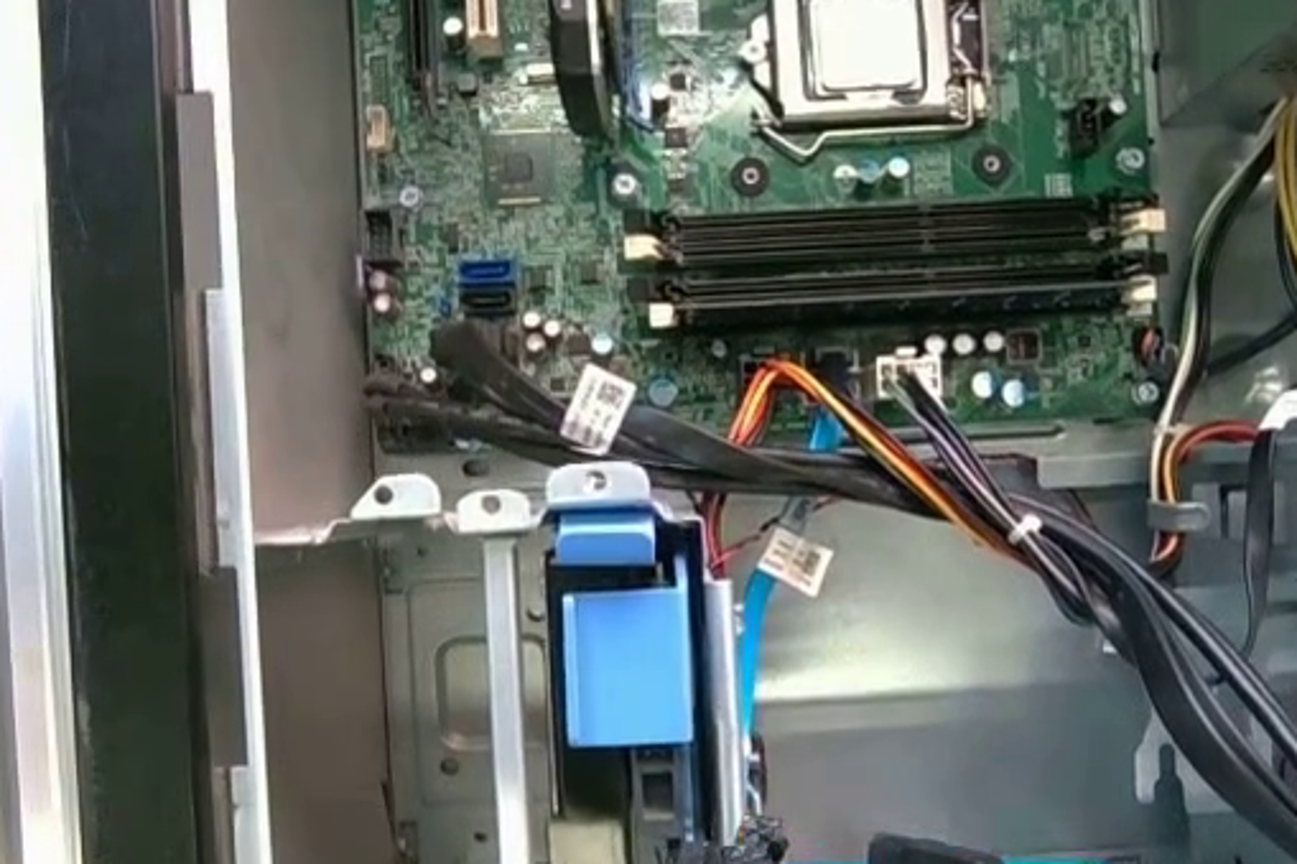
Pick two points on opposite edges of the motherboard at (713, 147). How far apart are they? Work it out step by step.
Actual size ~ 24.5 cm
Edge pixels: (363, 147), (1150, 147)
Apparent size = 1150 - 363 = 787 px
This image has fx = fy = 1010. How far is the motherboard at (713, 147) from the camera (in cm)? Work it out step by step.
Distance = focal length * actual size / apparent size = 1010 * 24.5 / 787 = 31.4 cm
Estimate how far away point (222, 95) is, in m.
0.162
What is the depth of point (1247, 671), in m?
0.231
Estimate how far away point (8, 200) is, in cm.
33.0
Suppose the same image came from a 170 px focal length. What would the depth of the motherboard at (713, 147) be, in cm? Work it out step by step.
Distance = focal length * actual size / apparent size = 170 * 24.5 / 787 = 5.3 cm
